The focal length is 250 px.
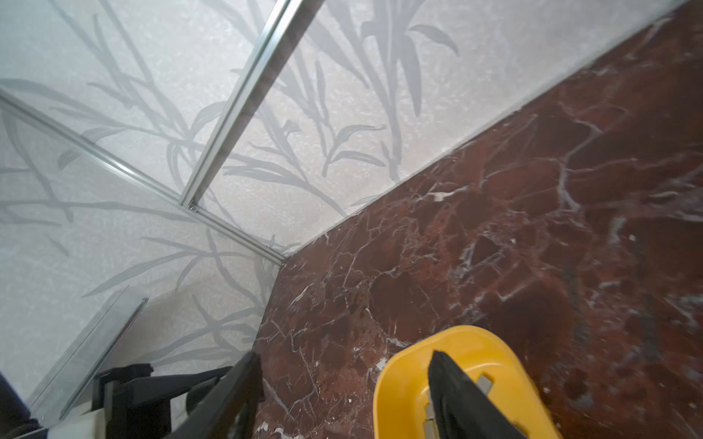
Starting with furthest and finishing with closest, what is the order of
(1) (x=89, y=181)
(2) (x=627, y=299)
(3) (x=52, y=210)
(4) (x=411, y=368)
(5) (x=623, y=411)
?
(1) (x=89, y=181) > (3) (x=52, y=210) > (4) (x=411, y=368) > (2) (x=627, y=299) > (5) (x=623, y=411)

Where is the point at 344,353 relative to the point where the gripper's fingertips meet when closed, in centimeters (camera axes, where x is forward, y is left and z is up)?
(36.3, -0.5, -17.8)

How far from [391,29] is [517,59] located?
8.61 inches

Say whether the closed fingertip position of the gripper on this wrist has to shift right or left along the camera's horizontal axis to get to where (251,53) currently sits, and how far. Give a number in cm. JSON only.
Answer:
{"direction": "left", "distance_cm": 16.4}

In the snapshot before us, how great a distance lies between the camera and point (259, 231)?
0.92 metres

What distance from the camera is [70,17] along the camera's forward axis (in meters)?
0.49

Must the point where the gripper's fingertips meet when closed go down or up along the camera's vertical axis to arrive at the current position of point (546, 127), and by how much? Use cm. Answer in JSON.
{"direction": "up", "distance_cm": 18.3}

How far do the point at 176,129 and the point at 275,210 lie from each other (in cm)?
33.5

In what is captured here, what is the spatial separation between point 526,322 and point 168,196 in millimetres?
972

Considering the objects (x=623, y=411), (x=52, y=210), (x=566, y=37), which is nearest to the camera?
(x=623, y=411)

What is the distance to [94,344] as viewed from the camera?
1.873 feet

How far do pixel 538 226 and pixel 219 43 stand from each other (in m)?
0.61

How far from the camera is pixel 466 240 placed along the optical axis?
0.38m

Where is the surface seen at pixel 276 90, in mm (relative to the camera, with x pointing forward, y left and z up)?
(534, 142, 263)

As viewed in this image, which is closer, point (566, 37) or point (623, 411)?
point (623, 411)

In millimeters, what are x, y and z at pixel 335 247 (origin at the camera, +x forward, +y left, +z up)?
(688, 20, -69)

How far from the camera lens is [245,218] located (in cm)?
87.5

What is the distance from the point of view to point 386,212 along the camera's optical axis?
0.58 meters

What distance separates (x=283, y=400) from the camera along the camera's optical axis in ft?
1.73

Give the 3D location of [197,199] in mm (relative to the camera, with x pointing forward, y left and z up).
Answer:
(840, 490, 69)

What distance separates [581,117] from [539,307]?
0.843 ft

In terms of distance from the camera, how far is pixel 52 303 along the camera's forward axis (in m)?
0.59

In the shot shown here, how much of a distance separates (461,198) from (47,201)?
1005mm

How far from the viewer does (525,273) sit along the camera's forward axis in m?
0.29

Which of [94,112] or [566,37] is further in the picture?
[94,112]

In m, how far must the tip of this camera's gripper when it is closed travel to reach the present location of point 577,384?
0.25

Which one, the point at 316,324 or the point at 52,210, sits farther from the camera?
the point at 52,210
